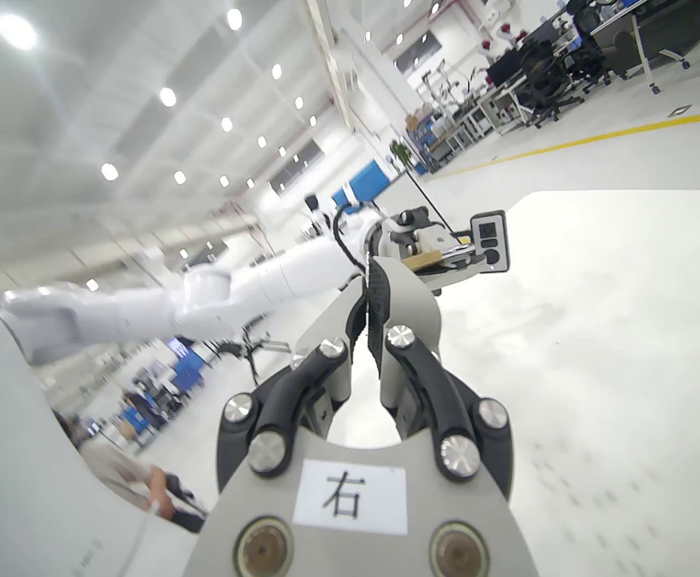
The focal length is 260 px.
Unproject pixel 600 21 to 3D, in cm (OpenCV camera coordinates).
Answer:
(278.8, -291.5, 246.2)

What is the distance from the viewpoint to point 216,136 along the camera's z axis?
4.227 m

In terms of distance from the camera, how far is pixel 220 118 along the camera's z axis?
3980 mm

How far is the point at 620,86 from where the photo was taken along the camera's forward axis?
7.997 ft

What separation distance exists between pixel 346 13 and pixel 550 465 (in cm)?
589.0

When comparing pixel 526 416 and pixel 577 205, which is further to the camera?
pixel 577 205

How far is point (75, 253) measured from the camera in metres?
3.636

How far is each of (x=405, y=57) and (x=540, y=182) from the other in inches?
212.38

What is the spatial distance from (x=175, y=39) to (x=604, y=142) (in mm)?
4232

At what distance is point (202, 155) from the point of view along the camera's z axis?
4336mm

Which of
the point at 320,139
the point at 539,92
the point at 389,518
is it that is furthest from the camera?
the point at 320,139

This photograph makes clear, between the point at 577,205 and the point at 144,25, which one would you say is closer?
the point at 577,205

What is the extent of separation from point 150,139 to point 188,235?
2311 mm

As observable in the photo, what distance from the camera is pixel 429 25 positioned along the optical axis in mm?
5380

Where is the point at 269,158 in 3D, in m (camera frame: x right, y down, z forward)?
(-1.927, -2.801, 5.927)

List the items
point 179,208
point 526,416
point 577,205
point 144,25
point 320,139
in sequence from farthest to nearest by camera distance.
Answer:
point 320,139, point 179,208, point 144,25, point 577,205, point 526,416

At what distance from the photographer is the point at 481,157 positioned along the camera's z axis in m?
4.546

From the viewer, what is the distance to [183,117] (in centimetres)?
344.4

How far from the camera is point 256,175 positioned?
5.927 metres

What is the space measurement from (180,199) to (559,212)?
231.02 inches

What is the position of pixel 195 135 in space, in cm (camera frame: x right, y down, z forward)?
(-246.1, -224.9, 388.4)

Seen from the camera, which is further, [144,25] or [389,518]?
[144,25]

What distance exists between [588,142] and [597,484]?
303.1 cm
